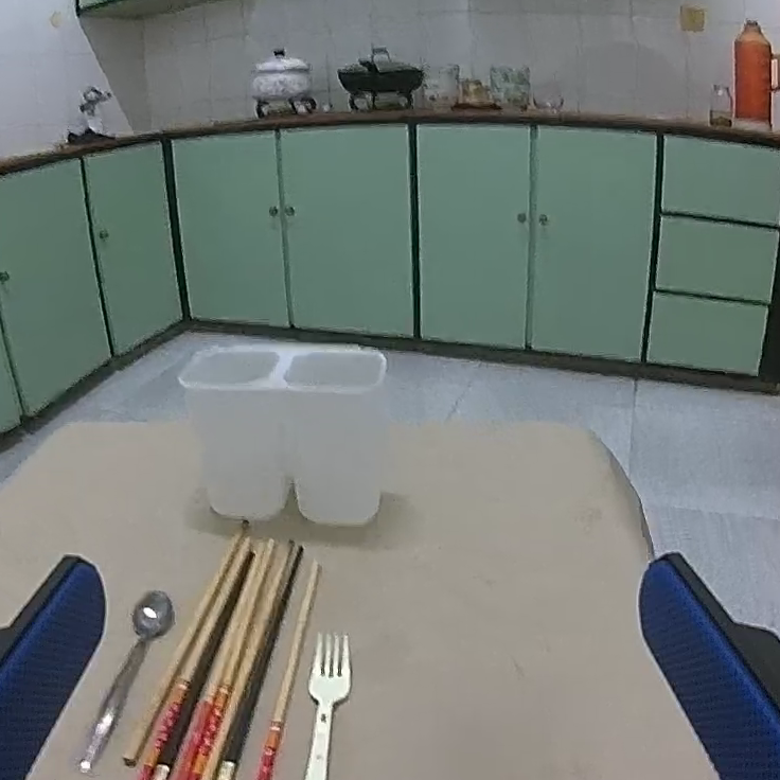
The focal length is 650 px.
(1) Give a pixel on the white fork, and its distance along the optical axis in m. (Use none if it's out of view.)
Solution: column 319, row 738, 0.322 m
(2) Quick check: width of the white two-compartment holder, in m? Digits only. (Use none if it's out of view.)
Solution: 0.149
